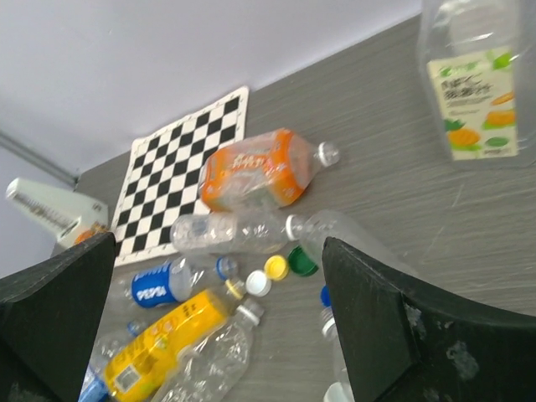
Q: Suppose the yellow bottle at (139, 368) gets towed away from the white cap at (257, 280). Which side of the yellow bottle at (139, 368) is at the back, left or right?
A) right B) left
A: A
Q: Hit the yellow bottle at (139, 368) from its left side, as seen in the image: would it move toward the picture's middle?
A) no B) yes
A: B
